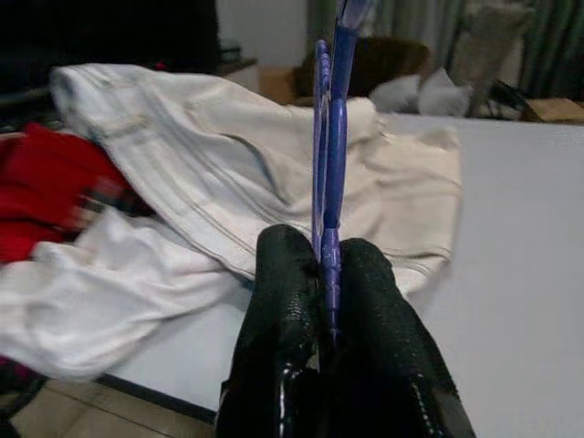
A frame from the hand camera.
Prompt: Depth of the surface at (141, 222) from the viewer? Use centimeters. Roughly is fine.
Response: About 33 cm.

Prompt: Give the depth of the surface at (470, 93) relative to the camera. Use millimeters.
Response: About 1185 mm.

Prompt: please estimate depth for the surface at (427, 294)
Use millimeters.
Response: About 288 mm.

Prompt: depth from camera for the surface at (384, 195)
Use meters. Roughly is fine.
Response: About 0.41 m.

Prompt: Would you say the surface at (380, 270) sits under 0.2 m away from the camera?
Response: Yes.

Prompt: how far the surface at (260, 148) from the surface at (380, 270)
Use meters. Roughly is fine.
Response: About 0.28 m.

